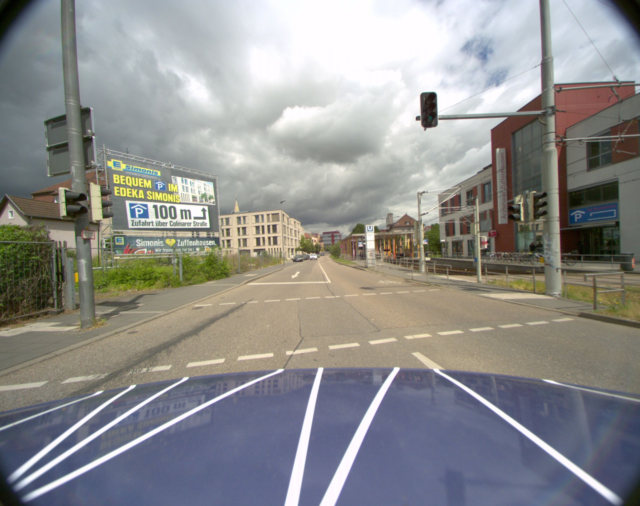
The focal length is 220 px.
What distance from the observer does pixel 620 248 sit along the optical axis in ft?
57.2

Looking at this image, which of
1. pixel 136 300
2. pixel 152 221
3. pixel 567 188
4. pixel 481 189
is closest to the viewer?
pixel 136 300

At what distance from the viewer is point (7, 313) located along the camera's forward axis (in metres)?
5.33

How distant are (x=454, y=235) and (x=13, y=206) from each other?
5251cm

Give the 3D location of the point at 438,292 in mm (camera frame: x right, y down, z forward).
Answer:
(4688, 1484, 8975)

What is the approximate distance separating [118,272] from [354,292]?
37.7 feet

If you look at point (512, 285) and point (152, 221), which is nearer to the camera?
point (512, 285)

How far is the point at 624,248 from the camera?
1723cm

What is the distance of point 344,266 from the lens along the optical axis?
85.2 ft

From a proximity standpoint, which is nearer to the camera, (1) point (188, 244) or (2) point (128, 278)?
(2) point (128, 278)

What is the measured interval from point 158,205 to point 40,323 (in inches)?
384

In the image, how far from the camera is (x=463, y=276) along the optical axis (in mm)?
15427

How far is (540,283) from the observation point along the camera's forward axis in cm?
822

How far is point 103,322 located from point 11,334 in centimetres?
150

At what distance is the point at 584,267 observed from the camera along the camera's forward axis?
627 inches

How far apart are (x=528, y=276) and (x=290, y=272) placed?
1624 centimetres

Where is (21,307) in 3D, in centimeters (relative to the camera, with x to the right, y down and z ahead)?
(-755, 131, 567)

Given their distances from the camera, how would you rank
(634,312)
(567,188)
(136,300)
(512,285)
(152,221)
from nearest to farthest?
(634,312) → (136,300) → (512,285) → (152,221) → (567,188)

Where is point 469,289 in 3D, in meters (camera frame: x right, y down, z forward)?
(6.21, 1.42, 9.41)

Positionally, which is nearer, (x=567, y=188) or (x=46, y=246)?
(x=46, y=246)

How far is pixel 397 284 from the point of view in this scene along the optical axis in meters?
11.7

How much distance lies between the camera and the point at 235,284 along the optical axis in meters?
12.0

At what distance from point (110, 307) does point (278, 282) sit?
24.2 feet
